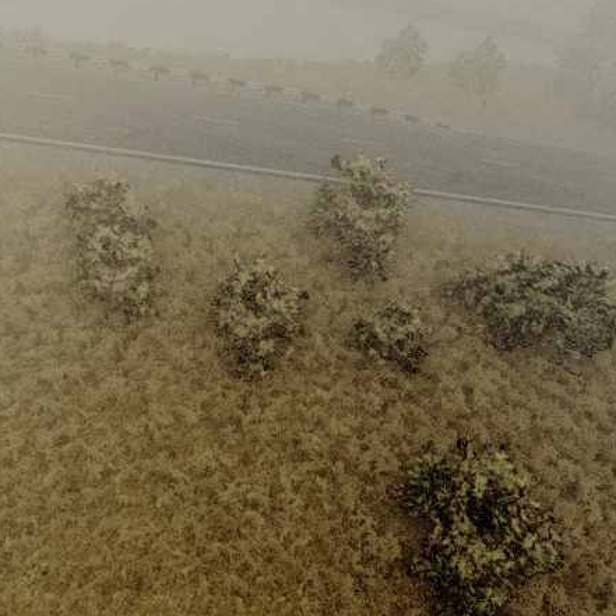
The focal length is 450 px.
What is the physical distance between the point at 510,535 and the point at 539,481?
4751 mm

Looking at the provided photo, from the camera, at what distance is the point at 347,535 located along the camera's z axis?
33.2ft

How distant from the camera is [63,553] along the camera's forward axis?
28.1 feet

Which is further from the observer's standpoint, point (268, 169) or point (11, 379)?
point (268, 169)

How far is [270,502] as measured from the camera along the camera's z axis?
1020cm

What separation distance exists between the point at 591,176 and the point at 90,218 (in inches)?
1003

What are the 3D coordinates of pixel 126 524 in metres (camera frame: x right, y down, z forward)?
(-3.67, 4.27, 9.12)

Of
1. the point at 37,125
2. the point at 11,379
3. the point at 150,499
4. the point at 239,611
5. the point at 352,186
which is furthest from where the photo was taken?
the point at 37,125

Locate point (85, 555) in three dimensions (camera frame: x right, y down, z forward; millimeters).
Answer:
(-4260, 4643, 8659)

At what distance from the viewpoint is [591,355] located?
49.7 feet

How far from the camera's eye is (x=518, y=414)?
520 inches

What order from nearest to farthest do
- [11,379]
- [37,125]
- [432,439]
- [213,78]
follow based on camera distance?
[11,379] < [432,439] < [37,125] < [213,78]

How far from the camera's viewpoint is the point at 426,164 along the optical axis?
2187cm

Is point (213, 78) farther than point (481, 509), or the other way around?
point (213, 78)

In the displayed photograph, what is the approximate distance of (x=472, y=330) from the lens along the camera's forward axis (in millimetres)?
15021

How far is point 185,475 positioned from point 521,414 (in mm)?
9014

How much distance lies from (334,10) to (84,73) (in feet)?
102

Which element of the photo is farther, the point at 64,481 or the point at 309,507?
the point at 309,507

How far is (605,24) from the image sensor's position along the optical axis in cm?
3339
